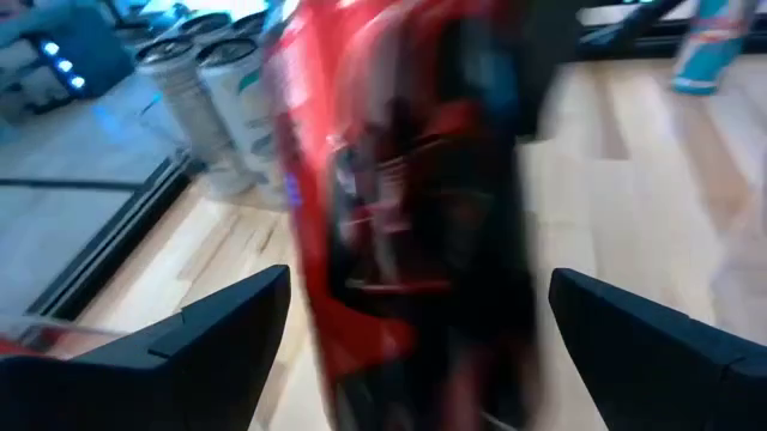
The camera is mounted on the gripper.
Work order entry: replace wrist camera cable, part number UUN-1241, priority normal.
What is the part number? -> The part number is UUN-1241.
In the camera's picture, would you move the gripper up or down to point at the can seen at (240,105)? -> Up.
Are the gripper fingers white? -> No, the gripper fingers are dark, close to black.
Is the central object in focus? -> No, the object in the middle is heavily blurred.
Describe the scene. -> A blurry red and black object fills the middle of the view, between two dark gripper fingers. Behind it is a pale wooden surface with light-coloured cans at the upper left and a teal and white item at the upper right. A grey area with a dark edge lies on the left, with some bright bluish lights near the top.
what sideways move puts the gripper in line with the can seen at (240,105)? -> Left by 13.5 centimetres.
